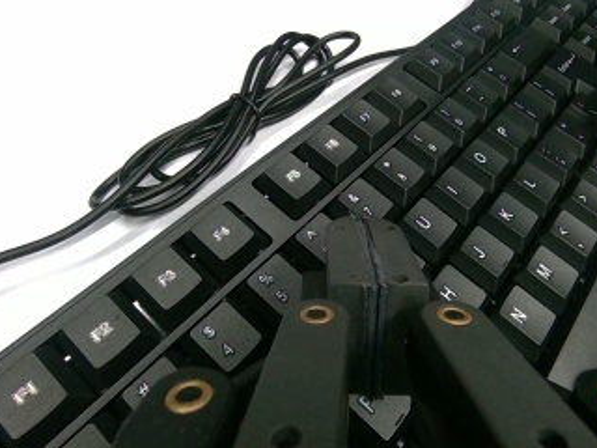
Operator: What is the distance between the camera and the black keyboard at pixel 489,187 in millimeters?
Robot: Somewhere near 135mm.
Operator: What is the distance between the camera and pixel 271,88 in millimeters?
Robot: About 171mm from the camera.
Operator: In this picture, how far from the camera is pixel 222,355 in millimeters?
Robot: About 99mm from the camera.
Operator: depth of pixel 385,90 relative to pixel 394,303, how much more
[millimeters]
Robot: Just about 78mm.
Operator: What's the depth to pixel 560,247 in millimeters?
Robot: Looks like 125mm.
